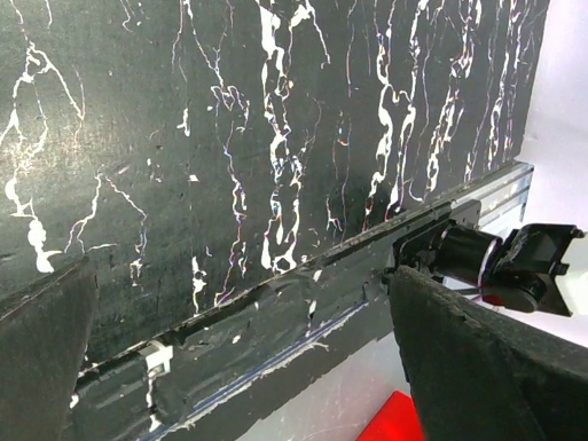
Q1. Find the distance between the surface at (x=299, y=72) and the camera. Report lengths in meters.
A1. about 0.34 meters

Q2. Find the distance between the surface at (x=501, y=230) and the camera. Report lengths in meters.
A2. about 0.77 meters

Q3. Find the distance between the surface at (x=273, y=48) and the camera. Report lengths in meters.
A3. about 0.31 meters

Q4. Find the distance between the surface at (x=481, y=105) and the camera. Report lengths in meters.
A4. about 0.59 meters

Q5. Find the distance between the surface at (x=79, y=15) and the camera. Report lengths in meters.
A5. about 0.22 meters

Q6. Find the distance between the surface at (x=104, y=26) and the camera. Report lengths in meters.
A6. about 0.23 meters

